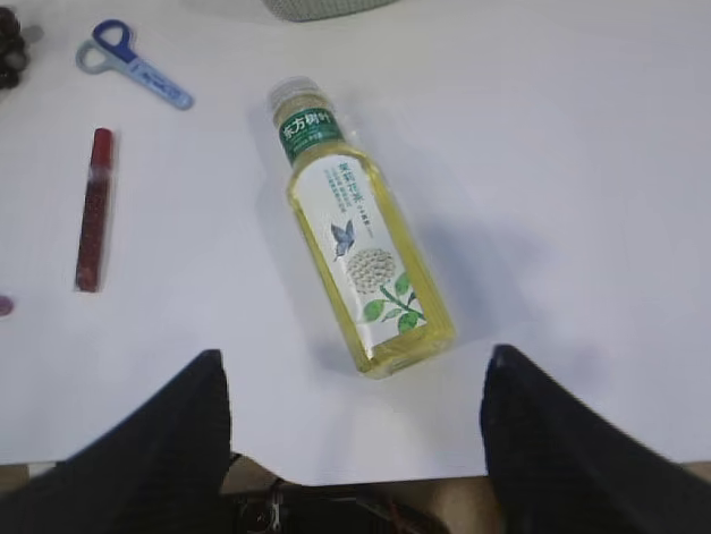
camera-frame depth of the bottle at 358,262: 307 mm.
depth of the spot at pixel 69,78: 460 mm.
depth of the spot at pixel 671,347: 326 mm.
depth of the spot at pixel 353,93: 413 mm.
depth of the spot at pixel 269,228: 391 mm.
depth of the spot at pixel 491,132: 385 mm.
